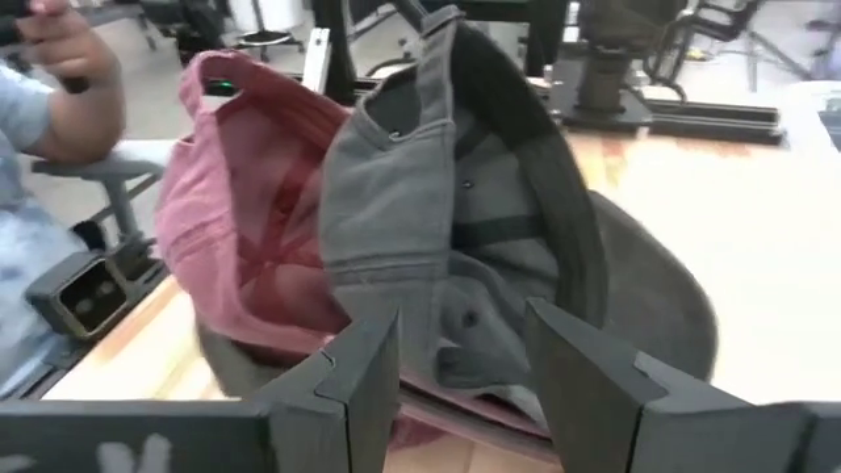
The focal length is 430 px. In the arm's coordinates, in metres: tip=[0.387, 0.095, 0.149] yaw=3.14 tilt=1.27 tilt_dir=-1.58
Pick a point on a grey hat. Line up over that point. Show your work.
Grey hat: at (500, 248)
Going straight down, the gripper lands: below the picture
Gap right in the picture ≈ 0.041 m
Gap up in the picture ≈ 0.138 m
Picture right, in the arm's axes = (cos(yaw), sin(yaw)) = (cos(3.14), sin(3.14)) = (-1.000, 0.002)
Picture up, in the arm's axes = (-sin(yaw), cos(yaw)) = (-0.002, -1.000)
Move = gap right · picture right + gap up · picture up = 0.041 · (-1.000, 0.002) + 0.138 · (-0.002, -1.000) = (-0.041, -0.138) m
New position = tip + move = (0.387, 0.095) + (-0.041, -0.138) = (0.346, -0.043) m
Distance to move = √((-0.041)² + (-0.138)²) = 0.144 m
Already lined up (within 0.02 m)? 0.144 ≥ 0.02, so no
